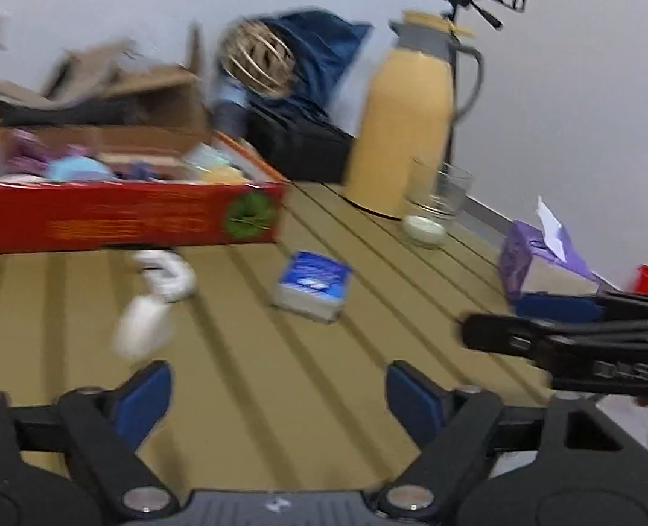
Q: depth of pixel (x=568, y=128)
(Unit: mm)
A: 1788
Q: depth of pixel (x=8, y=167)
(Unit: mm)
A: 455
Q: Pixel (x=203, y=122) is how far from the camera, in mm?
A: 784
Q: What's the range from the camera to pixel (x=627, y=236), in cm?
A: 167
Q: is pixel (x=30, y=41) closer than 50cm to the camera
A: No
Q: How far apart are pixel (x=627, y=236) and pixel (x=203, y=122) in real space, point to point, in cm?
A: 181
